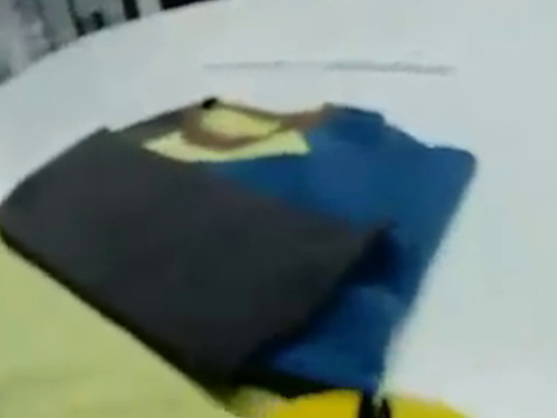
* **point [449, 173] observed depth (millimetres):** 190
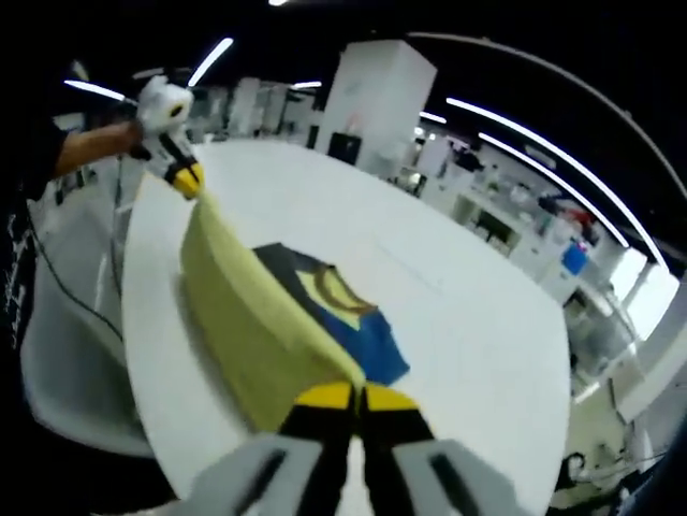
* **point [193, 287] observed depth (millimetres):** 228
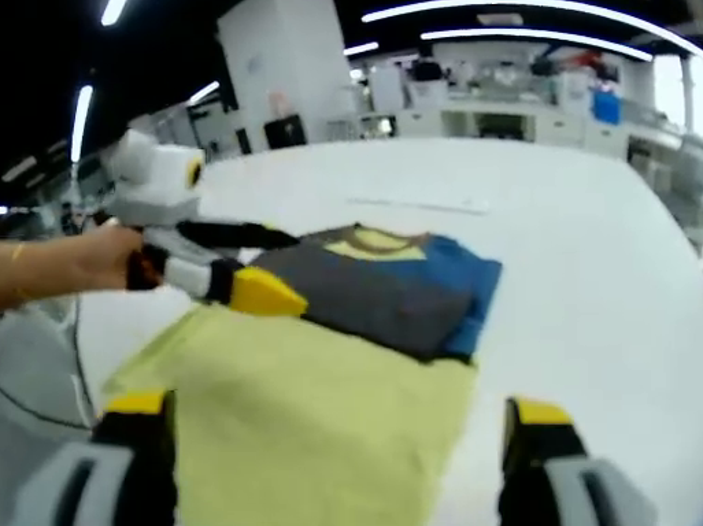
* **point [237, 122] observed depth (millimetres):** 2994
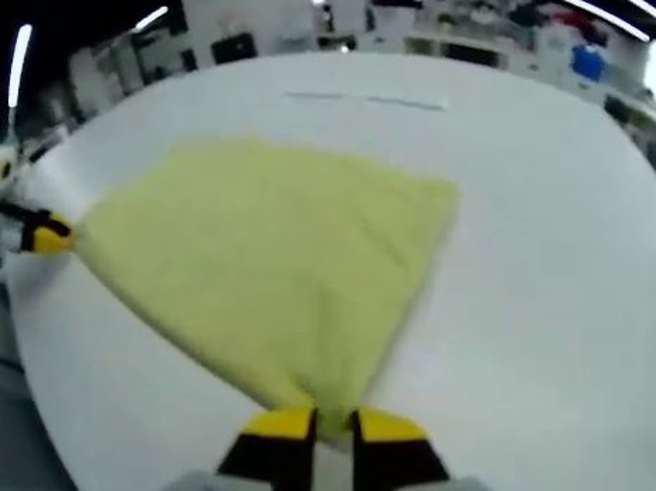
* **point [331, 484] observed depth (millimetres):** 96
